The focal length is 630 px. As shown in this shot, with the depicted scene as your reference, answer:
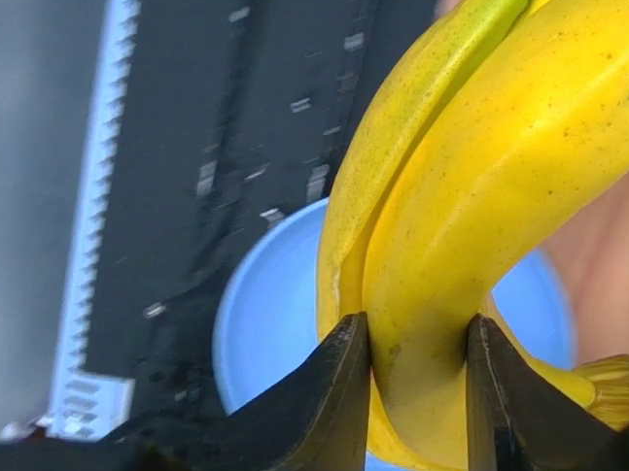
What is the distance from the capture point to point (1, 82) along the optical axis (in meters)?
0.371

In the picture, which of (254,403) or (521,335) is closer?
(254,403)

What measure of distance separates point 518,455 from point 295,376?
4.8 centimetres

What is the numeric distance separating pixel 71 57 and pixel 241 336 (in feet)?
0.582

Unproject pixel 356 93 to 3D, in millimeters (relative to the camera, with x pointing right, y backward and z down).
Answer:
(24, -349, -78)

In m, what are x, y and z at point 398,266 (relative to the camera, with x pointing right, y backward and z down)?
(0.017, -0.123, 0.006)

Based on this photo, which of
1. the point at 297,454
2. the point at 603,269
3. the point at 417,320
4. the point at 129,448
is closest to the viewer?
the point at 129,448

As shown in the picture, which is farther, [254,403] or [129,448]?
[254,403]

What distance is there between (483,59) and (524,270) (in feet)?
0.818

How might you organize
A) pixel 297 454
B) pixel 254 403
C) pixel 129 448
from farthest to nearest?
pixel 254 403 > pixel 297 454 > pixel 129 448

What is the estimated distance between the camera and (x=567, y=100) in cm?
9.5

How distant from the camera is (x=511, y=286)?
34.4 cm

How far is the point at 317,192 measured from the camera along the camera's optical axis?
1.181ft

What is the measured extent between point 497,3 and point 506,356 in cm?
6.4

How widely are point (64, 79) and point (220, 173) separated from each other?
9.5 centimetres

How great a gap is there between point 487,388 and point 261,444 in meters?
0.039

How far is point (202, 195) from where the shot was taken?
368 millimetres

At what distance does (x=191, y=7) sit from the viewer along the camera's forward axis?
34.5 cm

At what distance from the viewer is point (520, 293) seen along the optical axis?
13.57 inches

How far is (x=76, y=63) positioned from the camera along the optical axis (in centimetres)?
36.2

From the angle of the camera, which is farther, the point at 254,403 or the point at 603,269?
the point at 603,269

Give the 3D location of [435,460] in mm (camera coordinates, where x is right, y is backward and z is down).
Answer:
(31, -154, 57)

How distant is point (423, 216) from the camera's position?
0.381 ft
